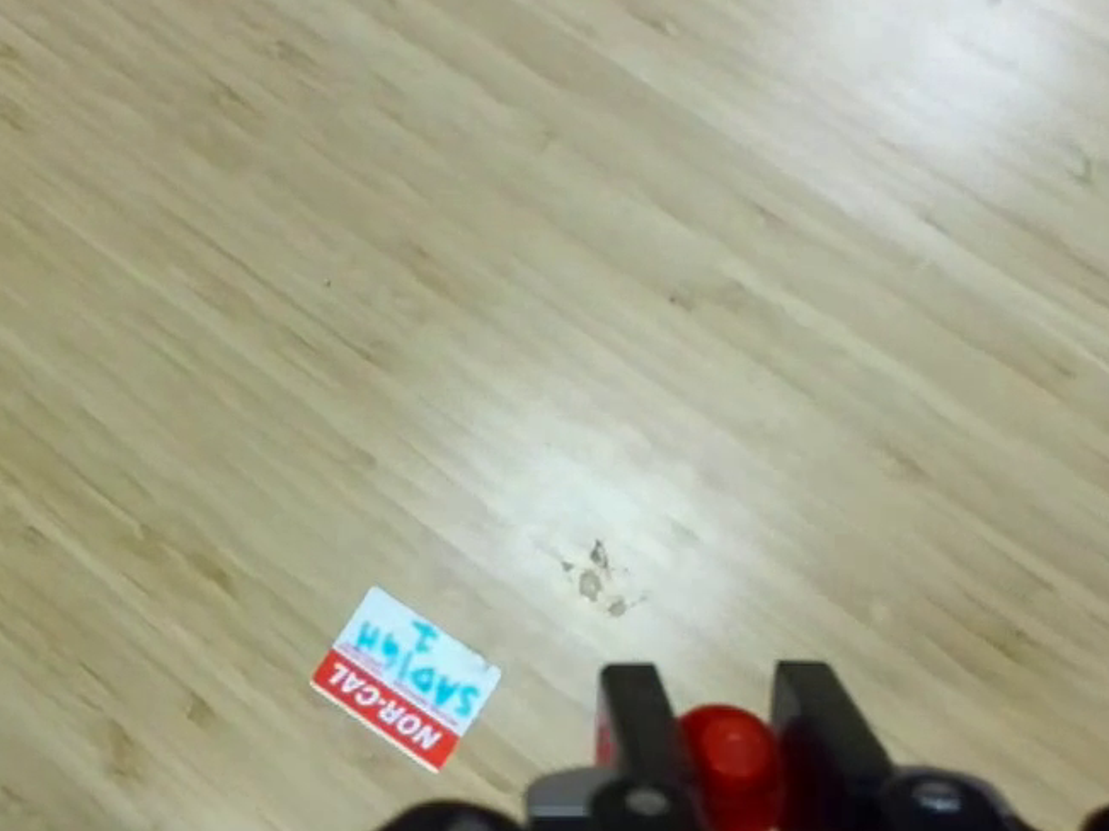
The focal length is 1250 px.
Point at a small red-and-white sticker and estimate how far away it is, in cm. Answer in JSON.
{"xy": [406, 680], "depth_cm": 38.8}
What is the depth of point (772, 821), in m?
0.16
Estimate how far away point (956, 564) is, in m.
0.36
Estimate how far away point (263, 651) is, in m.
0.40
